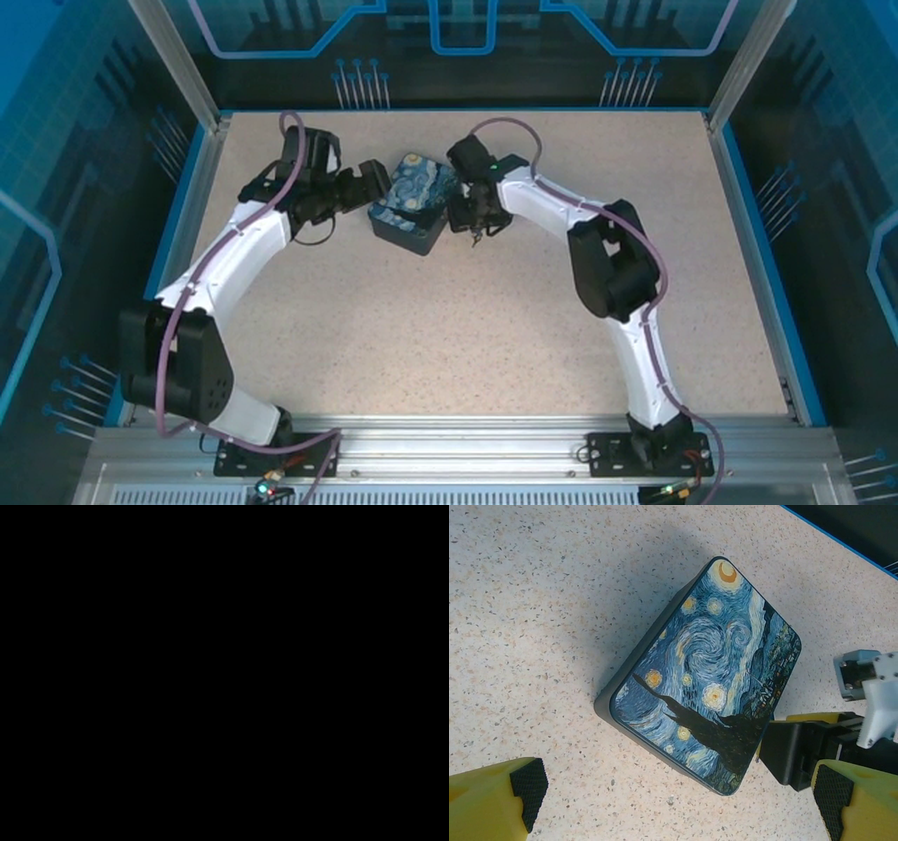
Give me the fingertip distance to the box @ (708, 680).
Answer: 134mm.
